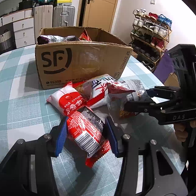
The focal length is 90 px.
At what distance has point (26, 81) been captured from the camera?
18.4cm

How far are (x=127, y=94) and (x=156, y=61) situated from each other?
59.17 inches

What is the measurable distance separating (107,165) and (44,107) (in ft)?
0.500

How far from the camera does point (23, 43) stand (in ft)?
3.226

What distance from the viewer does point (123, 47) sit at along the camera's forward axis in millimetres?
175

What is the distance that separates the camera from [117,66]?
213 millimetres

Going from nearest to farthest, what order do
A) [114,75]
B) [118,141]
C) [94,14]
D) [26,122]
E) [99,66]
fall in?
[118,141]
[26,122]
[99,66]
[114,75]
[94,14]

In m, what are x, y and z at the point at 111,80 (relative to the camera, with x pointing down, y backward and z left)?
(-0.029, -0.153, -0.023)

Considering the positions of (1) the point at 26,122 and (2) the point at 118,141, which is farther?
(1) the point at 26,122

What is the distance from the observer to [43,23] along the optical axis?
902mm

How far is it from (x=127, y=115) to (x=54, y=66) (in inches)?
6.41

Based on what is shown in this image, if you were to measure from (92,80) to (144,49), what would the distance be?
5.478 feet

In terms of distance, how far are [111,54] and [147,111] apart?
0.128 m

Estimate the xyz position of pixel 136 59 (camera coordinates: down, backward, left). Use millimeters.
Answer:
(-188, -420, -198)

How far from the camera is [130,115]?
183 mm

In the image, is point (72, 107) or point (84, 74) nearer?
point (72, 107)

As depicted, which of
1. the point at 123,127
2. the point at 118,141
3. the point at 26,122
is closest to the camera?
the point at 118,141

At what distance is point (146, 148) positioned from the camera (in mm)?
68

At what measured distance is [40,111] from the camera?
0.150 metres

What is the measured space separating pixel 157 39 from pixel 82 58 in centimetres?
151.9

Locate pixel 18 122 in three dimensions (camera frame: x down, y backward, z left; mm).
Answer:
(47, -122, 141)

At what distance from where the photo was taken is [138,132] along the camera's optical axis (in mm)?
172

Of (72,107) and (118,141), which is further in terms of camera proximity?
(72,107)
